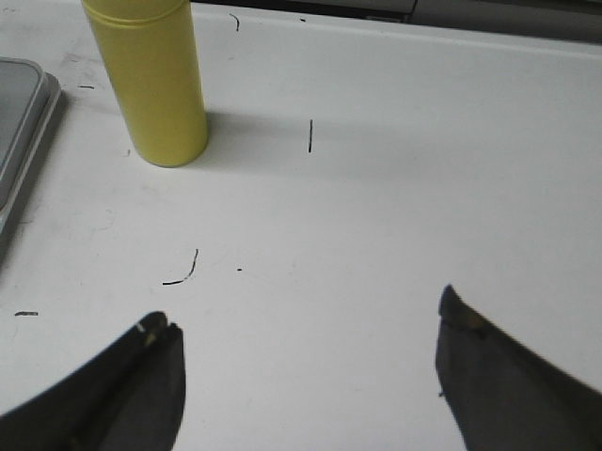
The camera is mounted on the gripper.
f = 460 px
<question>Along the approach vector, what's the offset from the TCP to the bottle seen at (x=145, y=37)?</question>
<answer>Looking down the gripper's axis, the fingertips are behind the bottle seen at (x=145, y=37) by 19.5 cm.</answer>
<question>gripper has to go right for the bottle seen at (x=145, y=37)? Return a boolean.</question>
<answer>False</answer>
